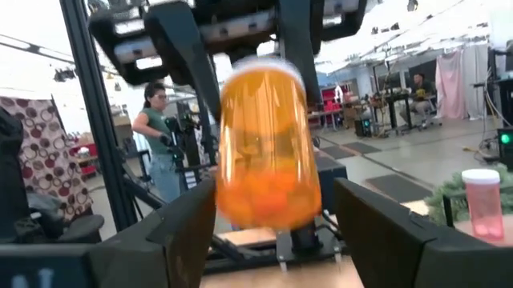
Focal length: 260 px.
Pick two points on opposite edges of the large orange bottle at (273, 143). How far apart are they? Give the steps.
True size ≈ 3.8 cm
Edges: (220, 143), (311, 143)
Apparent size = 311 - 220 = 91 px
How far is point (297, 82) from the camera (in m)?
0.12
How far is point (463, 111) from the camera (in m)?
4.95
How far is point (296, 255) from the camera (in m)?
0.50
